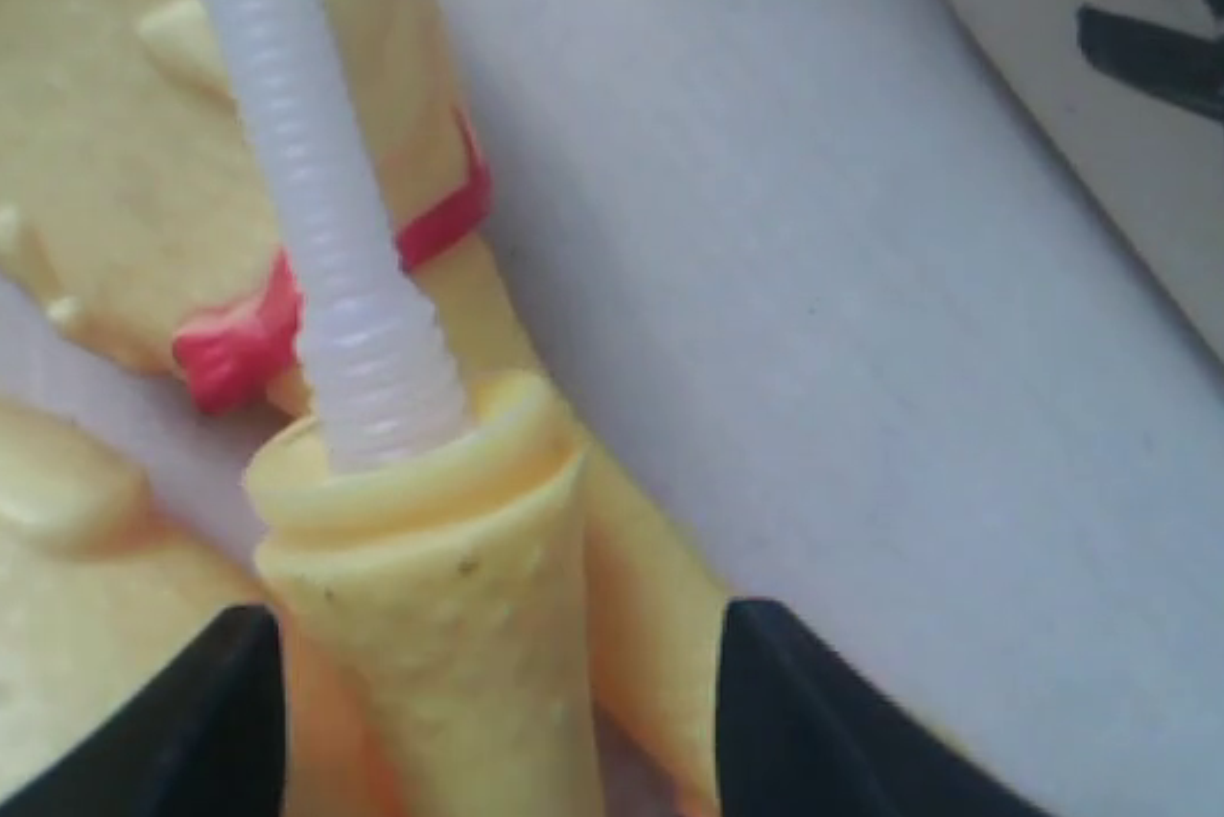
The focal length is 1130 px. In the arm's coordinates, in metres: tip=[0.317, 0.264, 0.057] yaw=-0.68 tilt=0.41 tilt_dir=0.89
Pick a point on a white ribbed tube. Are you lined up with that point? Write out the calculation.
White ribbed tube: at (389, 396)
Where the gripper would land: (494, 676)
Offset right in the picture ≈ -0.012 m
Offset up in the picture ≈ 0.030 m
Picture right, in the arm's axes = (cos(yaw), sin(yaw)) = (cos(-0.68), sin(-0.68)) = (0.778, -0.629)
Picture up, in the arm's axes = (-sin(yaw), cos(yaw)) = (0.629, 0.778)
Move = offset right × picture right + offset up × picture up = -0.012 × (0.778, -0.629) + 0.030 × (0.629, 0.778) = (0.010, 0.031) m
New position = tip + move = (0.317, 0.264) + (0.010, 0.031) = (0.327, 0.295) m
Distance to move = √(0.010² + 0.031²) = 0.033 m
Lined up (within 0.02 m)? 0.033 ≥ 0.02, so no
